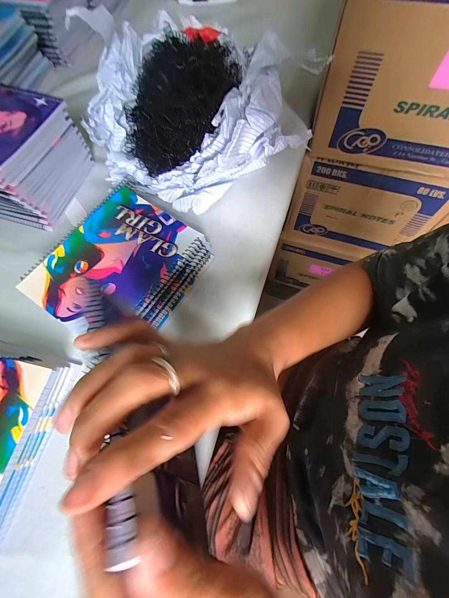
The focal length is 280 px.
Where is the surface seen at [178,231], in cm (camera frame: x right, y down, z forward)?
(-6.3, -9.2, 38.1)

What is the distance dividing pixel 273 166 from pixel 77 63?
0.553m

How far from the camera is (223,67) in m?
0.404

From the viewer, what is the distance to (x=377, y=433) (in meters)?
0.223

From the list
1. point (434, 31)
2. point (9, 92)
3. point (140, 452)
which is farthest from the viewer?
point (9, 92)

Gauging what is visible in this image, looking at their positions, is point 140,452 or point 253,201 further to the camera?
point 253,201

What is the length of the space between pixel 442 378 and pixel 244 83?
39.7 centimetres

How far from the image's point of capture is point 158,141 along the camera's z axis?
0.437 metres

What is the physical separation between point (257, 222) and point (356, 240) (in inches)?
17.47

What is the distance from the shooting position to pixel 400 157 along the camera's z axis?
1.650 feet

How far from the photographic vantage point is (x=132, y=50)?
0.439m

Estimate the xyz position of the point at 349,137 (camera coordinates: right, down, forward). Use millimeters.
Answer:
(224, -289, 502)

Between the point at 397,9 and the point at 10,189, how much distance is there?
54.6 centimetres

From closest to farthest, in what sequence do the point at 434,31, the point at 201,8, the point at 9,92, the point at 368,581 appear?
the point at 368,581
the point at 434,31
the point at 9,92
the point at 201,8

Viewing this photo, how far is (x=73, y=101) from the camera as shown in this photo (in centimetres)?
61.9

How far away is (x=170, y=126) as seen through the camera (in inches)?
17.00

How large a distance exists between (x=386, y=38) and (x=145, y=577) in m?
0.569

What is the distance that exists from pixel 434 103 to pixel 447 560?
54.5 centimetres

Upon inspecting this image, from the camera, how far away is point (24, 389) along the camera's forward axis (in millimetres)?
313

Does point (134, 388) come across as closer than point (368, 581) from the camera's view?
Yes

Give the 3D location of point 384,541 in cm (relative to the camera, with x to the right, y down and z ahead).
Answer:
(10.7, 16.3, 18.9)

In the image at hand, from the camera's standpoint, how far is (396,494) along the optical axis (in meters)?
0.183

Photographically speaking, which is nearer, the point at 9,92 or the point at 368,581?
the point at 368,581
